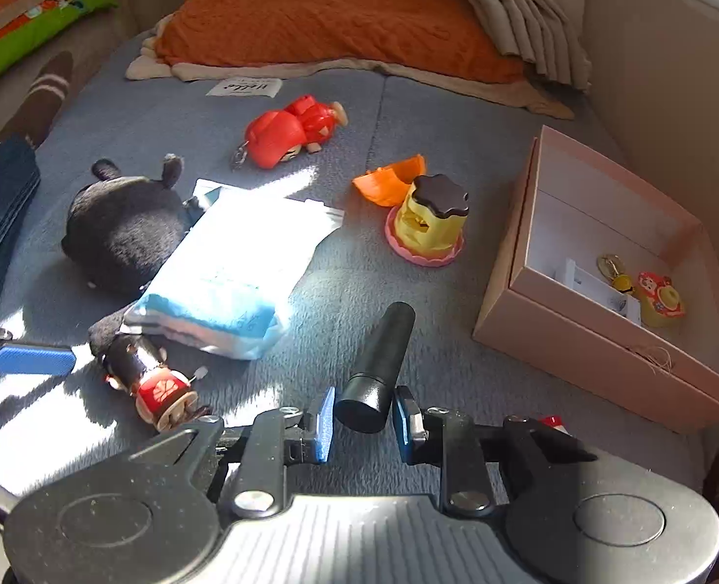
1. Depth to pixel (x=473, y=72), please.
Roughly 17.4 in
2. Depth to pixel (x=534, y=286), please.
Roughly 6.5 in
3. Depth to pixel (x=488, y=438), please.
Roughly 3.2 in
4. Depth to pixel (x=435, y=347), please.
Roughly 8.0 in
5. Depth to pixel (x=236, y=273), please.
Roughly 6.9 in
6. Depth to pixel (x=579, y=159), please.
Roughly 10.7 in
